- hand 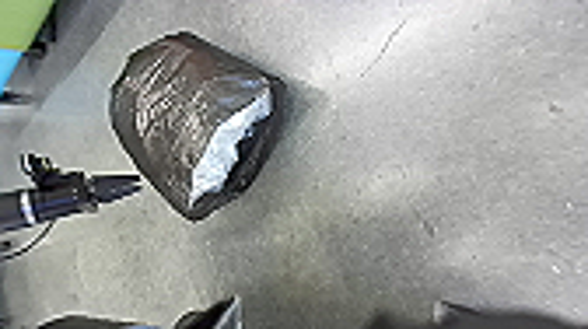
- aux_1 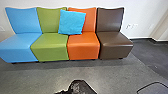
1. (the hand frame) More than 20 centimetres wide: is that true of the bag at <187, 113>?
yes
